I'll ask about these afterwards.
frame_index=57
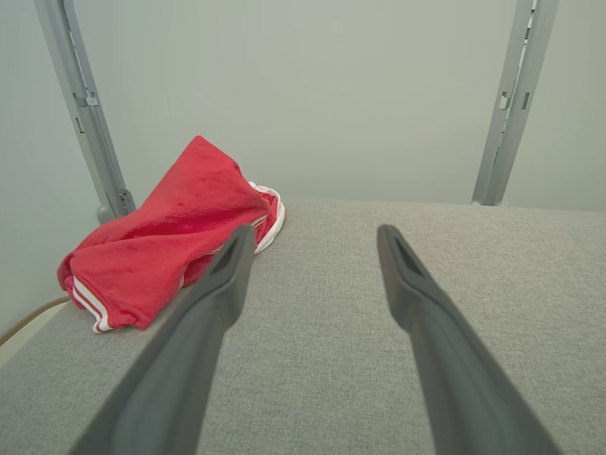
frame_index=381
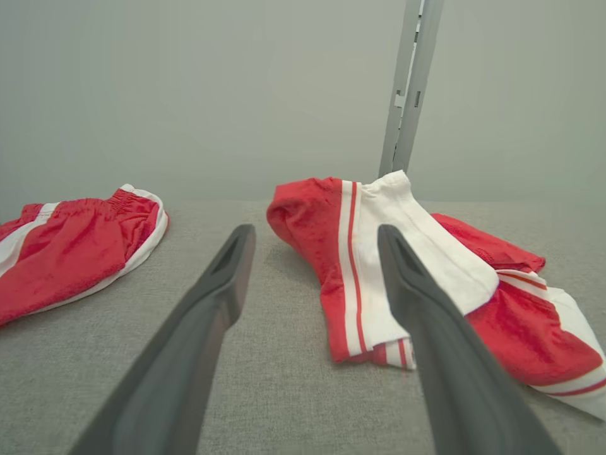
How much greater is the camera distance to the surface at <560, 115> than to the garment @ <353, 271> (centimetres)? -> roughly 47.1cm
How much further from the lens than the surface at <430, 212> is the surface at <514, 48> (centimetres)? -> roughly 18.8cm
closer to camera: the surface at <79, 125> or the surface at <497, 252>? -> the surface at <497, 252>
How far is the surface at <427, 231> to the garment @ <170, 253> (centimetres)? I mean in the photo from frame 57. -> roughly 30.8cm
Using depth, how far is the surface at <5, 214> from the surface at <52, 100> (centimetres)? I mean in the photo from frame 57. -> roughly 25.2cm
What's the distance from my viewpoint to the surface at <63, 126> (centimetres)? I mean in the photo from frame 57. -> roughly 64.7cm
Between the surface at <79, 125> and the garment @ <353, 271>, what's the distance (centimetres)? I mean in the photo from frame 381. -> roughly 71.1cm
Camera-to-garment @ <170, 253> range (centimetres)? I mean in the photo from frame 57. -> roughly 30.1cm
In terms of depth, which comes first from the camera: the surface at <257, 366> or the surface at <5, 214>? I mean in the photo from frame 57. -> the surface at <257, 366>
